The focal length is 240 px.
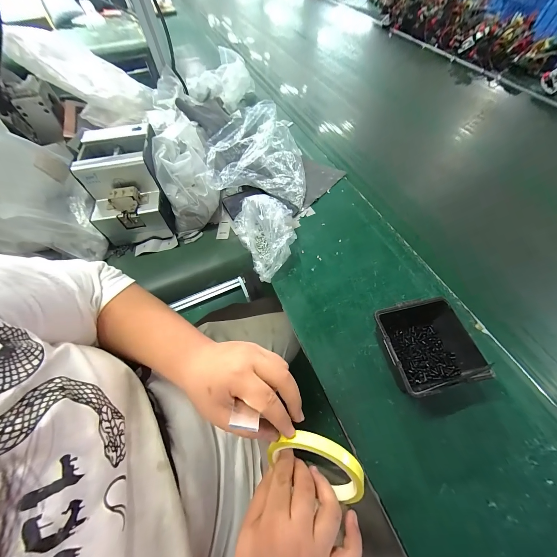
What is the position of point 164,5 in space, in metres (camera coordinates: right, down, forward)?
(-0.746, -1.792, 1.574)

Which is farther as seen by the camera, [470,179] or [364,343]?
[470,179]

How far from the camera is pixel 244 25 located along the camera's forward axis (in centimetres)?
123.3

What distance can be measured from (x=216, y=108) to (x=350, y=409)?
73.5cm

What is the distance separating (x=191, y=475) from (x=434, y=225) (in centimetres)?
82.1

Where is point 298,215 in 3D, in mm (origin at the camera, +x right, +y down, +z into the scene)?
(46, -143, 544)

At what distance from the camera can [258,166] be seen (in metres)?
0.55

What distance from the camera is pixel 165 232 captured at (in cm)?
50.3

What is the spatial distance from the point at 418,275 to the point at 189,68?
1300 mm

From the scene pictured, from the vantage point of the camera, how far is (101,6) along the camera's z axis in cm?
139.3

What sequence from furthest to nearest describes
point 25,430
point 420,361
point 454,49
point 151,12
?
point 454,49 → point 151,12 → point 420,361 → point 25,430

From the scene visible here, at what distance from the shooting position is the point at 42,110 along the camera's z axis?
1.586 feet

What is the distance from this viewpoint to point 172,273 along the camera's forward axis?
48.6 cm

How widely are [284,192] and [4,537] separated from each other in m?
0.56

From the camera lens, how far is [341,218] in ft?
1.76

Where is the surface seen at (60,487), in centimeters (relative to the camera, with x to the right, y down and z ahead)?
(-15.6, 14.9, 17.5)

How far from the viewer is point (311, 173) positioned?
61.5cm

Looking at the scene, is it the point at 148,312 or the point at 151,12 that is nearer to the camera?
the point at 148,312

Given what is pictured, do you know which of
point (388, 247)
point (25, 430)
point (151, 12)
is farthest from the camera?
point (151, 12)

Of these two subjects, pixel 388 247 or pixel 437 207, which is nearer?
pixel 388 247

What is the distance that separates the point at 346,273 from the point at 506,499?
35.9 centimetres

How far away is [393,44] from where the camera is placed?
117.6cm

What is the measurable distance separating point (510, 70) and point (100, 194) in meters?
1.43
